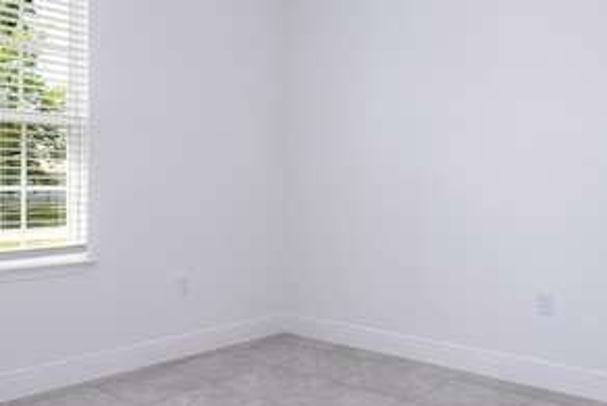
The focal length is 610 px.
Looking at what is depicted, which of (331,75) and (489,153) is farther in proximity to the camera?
(331,75)

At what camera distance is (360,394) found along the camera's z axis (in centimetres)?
322

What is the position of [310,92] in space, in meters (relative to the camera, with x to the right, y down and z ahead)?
(0.05, -0.81, 4.37)

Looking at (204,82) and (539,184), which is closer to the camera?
(539,184)

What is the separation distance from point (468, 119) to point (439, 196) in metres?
0.49

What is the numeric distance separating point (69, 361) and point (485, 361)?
2.31 meters

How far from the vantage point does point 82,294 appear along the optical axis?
337cm

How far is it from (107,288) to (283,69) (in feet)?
6.78

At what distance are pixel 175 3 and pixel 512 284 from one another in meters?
2.64

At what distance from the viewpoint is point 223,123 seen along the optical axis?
4.11 m

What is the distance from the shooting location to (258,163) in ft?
14.3

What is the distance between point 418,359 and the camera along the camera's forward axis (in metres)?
3.79

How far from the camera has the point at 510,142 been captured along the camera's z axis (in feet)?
11.1

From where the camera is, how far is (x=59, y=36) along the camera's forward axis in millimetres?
3284

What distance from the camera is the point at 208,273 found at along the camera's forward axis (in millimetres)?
4039

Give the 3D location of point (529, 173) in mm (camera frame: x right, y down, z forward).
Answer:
(1228, -165, 3310)

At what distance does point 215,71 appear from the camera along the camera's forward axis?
4032 millimetres

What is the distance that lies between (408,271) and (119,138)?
194cm

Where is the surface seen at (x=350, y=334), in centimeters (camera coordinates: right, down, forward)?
(31, 88, 415)

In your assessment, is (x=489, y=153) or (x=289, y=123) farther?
(x=289, y=123)

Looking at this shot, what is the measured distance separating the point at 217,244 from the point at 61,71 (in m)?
1.48
